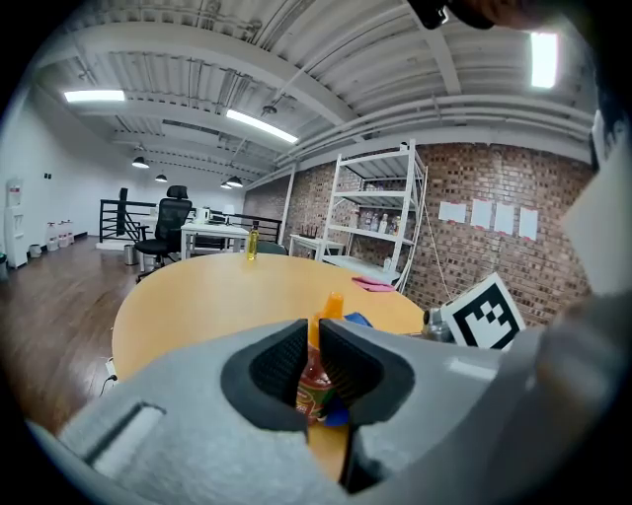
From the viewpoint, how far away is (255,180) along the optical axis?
523.8 centimetres

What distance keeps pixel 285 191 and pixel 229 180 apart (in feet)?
5.70

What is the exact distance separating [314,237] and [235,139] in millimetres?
3263

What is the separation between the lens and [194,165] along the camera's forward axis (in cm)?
402.2

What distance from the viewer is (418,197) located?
1.56 m

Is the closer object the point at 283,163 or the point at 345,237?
the point at 345,237

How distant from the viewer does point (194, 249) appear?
2.59 metres

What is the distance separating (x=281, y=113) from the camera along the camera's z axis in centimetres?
215.4

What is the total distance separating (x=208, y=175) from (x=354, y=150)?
16.783 feet

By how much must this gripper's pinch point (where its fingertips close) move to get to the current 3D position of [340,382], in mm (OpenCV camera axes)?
(9, 36, -31)

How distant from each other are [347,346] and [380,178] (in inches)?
92.15

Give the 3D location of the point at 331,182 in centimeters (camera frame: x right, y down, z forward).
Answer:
(31.1, -128.9, 278.0)

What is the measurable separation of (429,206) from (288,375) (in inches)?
80.85

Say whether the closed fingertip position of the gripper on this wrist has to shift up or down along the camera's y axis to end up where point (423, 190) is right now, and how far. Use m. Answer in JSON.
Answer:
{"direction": "up", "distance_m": 0.751}

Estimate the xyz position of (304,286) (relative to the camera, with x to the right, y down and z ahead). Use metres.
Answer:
(-0.041, 0.144, 0.552)

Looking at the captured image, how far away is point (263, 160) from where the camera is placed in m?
4.04

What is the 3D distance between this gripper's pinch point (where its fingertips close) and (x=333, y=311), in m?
0.007

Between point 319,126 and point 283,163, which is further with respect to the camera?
point 283,163

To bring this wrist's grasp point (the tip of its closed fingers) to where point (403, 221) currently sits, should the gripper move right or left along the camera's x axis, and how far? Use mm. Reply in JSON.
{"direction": "right", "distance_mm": 771}

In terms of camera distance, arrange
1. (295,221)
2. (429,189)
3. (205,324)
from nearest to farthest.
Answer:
(205,324), (429,189), (295,221)

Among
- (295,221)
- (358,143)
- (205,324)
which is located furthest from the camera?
(295,221)

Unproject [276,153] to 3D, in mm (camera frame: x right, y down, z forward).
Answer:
(-1065, -2646, 3667)

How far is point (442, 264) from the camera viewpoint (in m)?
1.37

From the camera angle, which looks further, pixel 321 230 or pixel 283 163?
pixel 283 163

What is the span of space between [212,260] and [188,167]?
237.23 inches

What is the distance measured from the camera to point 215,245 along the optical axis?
300.6 cm

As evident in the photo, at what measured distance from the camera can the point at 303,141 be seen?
3.07 meters
